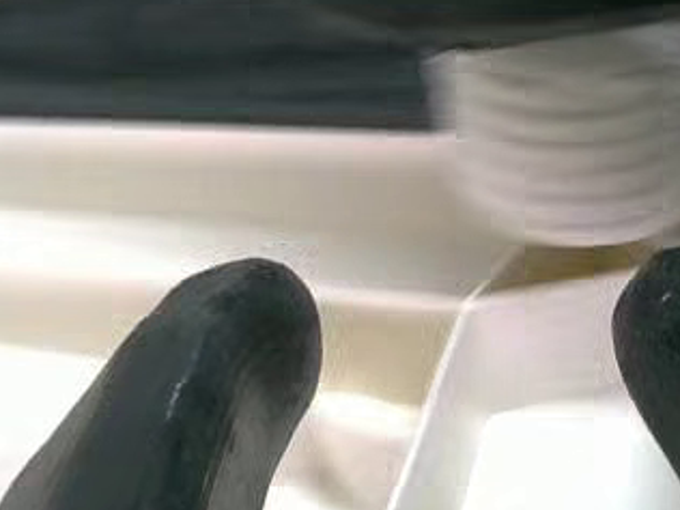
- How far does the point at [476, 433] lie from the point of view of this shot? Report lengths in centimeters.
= 14.8
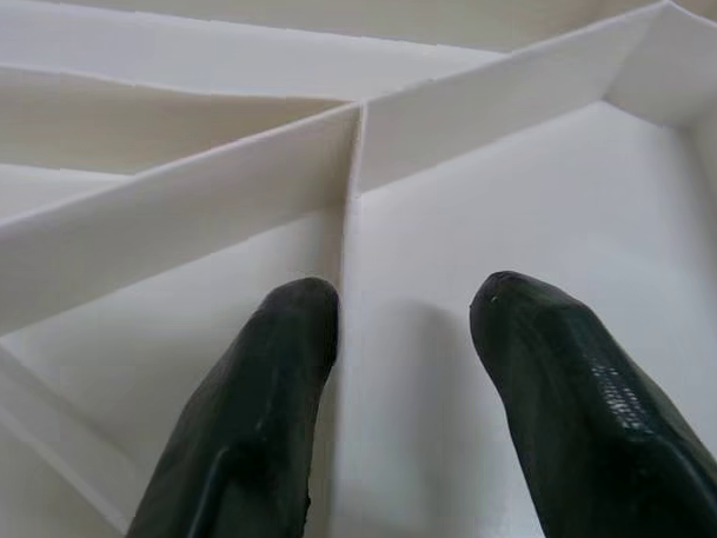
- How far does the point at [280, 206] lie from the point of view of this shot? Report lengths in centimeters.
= 12.5
